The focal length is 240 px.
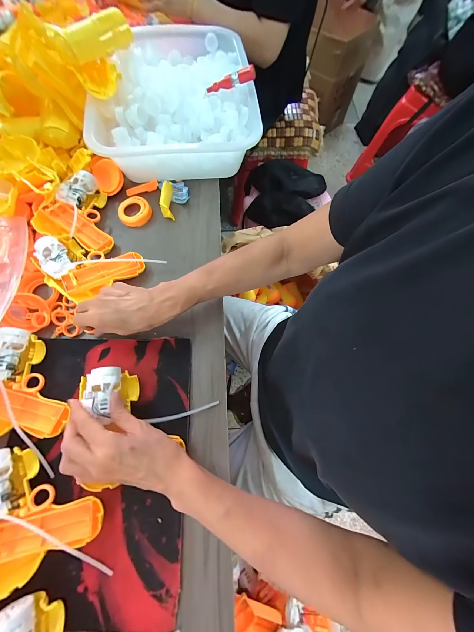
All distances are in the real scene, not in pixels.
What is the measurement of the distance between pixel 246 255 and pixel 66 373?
305mm

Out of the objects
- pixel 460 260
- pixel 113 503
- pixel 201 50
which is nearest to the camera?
pixel 460 260

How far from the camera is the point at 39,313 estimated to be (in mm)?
359

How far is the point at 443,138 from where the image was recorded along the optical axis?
0.559 ft

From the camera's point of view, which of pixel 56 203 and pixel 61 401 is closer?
pixel 61 401

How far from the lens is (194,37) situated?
49.9 cm

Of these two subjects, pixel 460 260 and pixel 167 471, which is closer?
pixel 460 260

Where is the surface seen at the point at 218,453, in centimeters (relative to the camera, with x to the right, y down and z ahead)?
(-2.5, 18.1, 31.5)

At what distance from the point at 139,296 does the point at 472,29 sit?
5.207 ft

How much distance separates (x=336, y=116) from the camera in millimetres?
1428

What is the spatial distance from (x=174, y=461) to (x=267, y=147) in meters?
1.045

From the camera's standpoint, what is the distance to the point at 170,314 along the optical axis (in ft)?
1.044

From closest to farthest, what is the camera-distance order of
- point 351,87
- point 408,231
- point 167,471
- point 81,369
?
point 408,231, point 167,471, point 81,369, point 351,87

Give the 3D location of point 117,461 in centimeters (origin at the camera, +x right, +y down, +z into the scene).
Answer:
(-11.9, 14.4, 23.7)

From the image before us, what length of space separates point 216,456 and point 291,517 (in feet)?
0.356

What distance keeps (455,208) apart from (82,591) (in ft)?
1.631

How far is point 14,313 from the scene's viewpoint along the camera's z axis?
0.351 meters

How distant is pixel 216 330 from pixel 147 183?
32.5 centimetres

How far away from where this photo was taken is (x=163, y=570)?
0.889 ft

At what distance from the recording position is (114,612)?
0.258m

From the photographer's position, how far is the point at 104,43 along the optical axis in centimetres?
42.1

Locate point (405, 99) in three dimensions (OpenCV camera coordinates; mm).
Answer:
(741, -950, 1050)

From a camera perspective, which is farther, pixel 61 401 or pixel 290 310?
pixel 290 310
